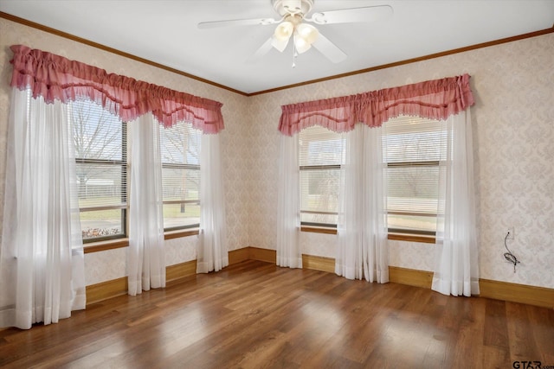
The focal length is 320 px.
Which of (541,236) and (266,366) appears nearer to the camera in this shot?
(266,366)

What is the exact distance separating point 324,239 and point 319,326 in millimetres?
1868

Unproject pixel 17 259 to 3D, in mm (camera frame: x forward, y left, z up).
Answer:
(2709, 2219, -645)

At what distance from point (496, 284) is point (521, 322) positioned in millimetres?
588

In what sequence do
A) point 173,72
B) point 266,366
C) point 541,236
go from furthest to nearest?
1. point 173,72
2. point 541,236
3. point 266,366

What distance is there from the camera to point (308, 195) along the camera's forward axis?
4699mm

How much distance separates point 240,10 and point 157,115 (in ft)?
5.60

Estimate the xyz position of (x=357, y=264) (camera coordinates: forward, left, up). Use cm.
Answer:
(409, -104, -103)

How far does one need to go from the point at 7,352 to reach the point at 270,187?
11.6ft

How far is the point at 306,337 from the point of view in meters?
2.53

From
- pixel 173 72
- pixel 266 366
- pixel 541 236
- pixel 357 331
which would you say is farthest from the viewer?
pixel 173 72

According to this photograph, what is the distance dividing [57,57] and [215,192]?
91.5 inches

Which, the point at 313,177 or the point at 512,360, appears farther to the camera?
the point at 313,177

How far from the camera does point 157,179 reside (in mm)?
3787

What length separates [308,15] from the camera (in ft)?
9.16

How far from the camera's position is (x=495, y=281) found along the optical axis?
132 inches

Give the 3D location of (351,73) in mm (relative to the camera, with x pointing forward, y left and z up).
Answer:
(4238, -991, 1484)

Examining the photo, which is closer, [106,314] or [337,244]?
[106,314]

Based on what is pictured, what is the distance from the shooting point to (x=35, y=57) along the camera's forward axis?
282 centimetres

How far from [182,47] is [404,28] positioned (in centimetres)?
229

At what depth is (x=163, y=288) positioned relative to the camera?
12.3 feet

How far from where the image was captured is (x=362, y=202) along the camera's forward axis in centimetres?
407

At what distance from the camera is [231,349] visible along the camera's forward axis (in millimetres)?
2348
